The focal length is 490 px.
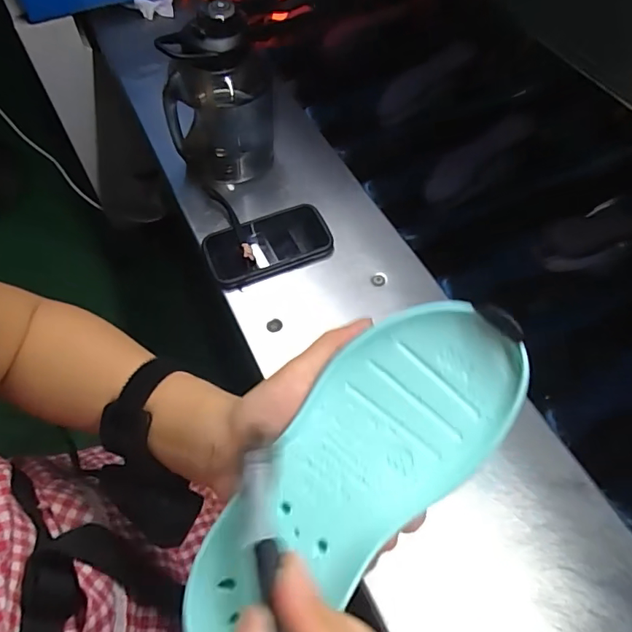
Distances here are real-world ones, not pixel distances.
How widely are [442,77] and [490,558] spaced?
0.681 meters

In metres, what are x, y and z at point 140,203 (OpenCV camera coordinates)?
(-0.471, -0.308, 1.268)

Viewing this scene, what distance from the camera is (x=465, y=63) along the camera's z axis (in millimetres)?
752

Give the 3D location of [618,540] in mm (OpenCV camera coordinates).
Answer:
(269, 194, 486)

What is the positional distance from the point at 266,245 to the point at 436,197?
299 mm

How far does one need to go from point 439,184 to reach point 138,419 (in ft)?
1.945

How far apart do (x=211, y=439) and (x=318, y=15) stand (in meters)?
0.999

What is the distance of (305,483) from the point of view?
0.876 ft

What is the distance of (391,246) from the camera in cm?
61.9

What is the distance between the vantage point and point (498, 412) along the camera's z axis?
9.93 inches

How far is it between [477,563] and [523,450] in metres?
0.110

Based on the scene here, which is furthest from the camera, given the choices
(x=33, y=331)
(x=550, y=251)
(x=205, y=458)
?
(x=550, y=251)

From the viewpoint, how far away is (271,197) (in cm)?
66.5

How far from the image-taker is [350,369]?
0.272 meters

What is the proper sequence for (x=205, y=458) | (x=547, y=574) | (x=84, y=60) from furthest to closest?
(x=84, y=60)
(x=547, y=574)
(x=205, y=458)

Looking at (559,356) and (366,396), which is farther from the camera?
(559,356)

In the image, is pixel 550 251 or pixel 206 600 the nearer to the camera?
pixel 206 600

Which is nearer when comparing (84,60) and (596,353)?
(596,353)

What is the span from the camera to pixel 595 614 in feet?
1.511

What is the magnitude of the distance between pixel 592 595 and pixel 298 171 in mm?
555

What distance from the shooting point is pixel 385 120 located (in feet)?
2.634

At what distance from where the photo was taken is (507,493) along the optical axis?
0.498m

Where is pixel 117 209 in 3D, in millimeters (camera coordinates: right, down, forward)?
(-551, -301, 1314)
